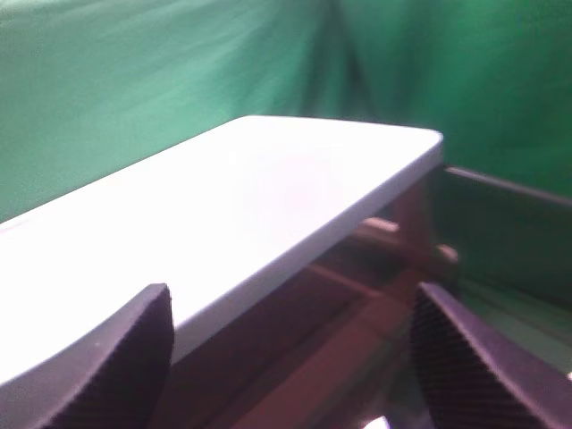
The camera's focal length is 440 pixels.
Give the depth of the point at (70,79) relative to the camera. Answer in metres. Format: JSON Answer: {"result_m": 0.42}
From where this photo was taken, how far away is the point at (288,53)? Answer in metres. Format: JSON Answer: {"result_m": 0.58}
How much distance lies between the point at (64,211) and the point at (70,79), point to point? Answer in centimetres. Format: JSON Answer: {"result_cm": 13}
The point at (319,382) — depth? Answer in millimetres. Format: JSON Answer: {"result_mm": 291}
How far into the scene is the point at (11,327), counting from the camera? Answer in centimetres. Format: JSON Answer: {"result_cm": 22}
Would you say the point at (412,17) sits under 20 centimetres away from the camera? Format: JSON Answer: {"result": false}
